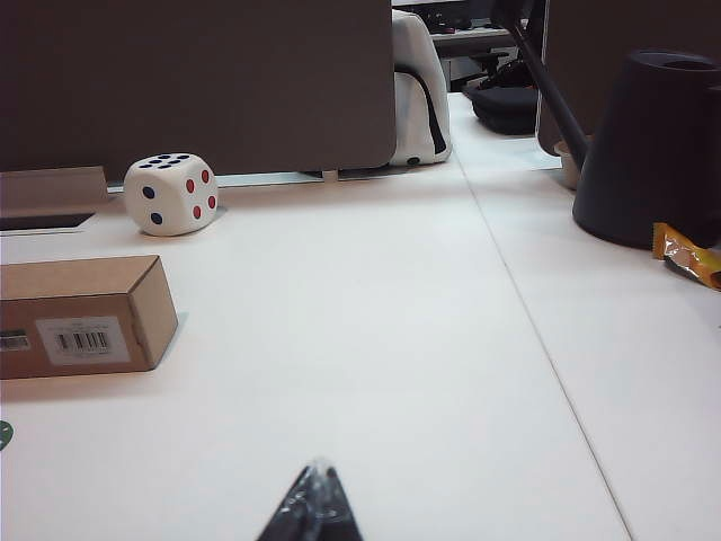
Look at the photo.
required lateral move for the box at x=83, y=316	left
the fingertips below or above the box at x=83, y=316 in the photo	below
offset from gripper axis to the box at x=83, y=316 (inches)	left by 8 and down by 5
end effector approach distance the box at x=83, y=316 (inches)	9
